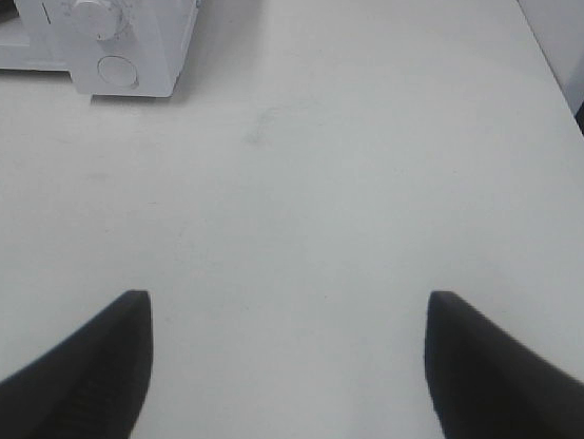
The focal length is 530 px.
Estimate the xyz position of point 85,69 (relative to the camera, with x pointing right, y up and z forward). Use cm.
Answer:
(-19.2, 14.0, 48.7)

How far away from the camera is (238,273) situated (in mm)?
408

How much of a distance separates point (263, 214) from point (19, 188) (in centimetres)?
21.3

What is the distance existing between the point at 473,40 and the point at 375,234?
0.319 metres

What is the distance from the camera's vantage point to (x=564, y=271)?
41.6cm

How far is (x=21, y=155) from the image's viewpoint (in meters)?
0.482

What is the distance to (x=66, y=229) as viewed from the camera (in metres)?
0.432

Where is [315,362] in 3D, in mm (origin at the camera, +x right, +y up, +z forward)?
(16, -97, 366)

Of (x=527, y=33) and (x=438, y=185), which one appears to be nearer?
(x=438, y=185)

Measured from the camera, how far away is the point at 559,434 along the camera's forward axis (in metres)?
0.071

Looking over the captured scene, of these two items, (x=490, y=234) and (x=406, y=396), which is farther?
(x=490, y=234)

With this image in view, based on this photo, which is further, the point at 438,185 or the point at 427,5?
the point at 427,5

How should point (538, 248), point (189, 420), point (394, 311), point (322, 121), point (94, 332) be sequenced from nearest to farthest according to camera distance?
1. point (94, 332)
2. point (189, 420)
3. point (394, 311)
4. point (538, 248)
5. point (322, 121)

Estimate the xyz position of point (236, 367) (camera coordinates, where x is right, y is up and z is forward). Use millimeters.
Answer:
(-37, -100, 363)

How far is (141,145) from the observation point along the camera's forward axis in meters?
0.493

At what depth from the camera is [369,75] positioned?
22.31 inches

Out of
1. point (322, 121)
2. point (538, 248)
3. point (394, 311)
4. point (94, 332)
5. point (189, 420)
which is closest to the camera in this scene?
point (94, 332)

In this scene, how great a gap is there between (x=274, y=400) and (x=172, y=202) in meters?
0.189

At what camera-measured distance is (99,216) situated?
0.440 metres

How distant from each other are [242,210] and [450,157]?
0.660ft

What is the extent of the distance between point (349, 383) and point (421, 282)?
0.099m

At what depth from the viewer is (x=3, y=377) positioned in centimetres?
35.7

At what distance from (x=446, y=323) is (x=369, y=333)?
0.909 feet
